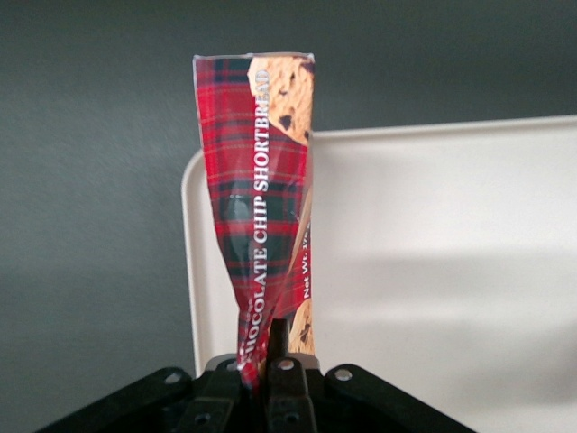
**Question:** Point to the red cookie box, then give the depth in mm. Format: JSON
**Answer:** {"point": [261, 199], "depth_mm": 103}

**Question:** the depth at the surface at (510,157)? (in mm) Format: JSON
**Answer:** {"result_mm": 243}

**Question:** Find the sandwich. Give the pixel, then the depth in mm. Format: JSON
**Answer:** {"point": null, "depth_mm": null}

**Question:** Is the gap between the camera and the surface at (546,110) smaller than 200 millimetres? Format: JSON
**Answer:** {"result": false}

